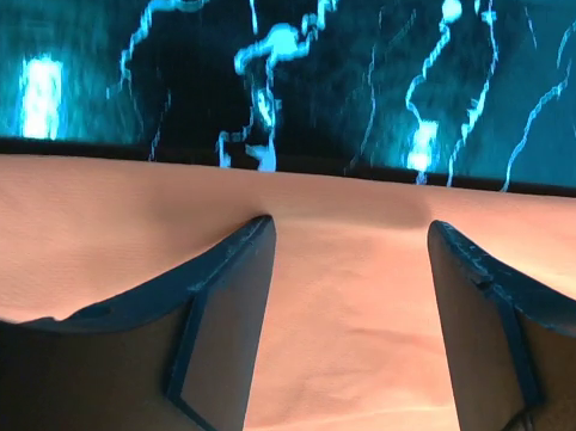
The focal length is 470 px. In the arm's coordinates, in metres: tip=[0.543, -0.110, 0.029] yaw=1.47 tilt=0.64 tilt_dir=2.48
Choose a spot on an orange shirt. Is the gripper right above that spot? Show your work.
Orange shirt: pixel (343, 332)
Spot straight below the gripper: (338, 215)
Gap right in the picture ≈ 0.002 m
Gap up in the picture ≈ -0.049 m
Picture right, in the arm's axes = (cos(yaw), sin(yaw)) = (cos(1.47), sin(1.47)) = (0.101, 0.995)
Picture up, in the arm's axes = (-sin(yaw), cos(yaw)) = (-0.995, 0.101)
Move = gap right · picture right + gap up · picture up = 0.002 · (0.101, 0.995) + (-0.049) · (-0.995, 0.101) = (0.049, -0.003) m
Goal = tip + move = (0.543, -0.110) + (0.049, -0.003) = (0.592, -0.113) m
Distance to move = √(0.049² + (-0.003)²) = 0.049 m
Lined up (within 0.02 m)? 0.049 ≥ 0.02, so no
